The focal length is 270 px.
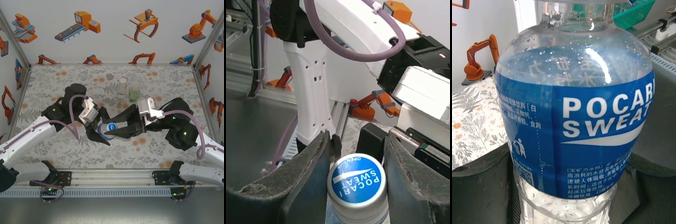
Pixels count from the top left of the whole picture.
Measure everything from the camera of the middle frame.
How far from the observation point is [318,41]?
44.6 centimetres

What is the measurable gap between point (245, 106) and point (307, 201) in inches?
30.49

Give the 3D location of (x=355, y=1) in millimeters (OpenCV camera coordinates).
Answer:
(21, -136, 326)

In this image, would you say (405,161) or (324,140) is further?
(324,140)

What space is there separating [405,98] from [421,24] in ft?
1.917

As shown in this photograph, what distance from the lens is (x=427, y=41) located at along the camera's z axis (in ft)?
0.949

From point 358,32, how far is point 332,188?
23.5cm

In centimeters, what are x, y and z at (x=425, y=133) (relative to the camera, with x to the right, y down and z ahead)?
(6.7, 1.6, 20.1)

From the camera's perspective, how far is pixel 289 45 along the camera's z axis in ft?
1.432

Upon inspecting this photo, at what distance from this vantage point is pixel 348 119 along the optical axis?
826 millimetres

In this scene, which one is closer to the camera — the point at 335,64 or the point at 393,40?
the point at 393,40

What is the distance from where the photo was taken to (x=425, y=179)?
83mm

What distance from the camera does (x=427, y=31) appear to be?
0.687 metres

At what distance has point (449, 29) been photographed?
2.203 feet

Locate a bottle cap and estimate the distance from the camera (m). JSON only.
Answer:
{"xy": [356, 181], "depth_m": 0.124}

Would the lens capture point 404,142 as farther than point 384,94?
No

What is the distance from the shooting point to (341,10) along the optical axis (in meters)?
0.328

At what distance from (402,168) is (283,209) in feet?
0.163
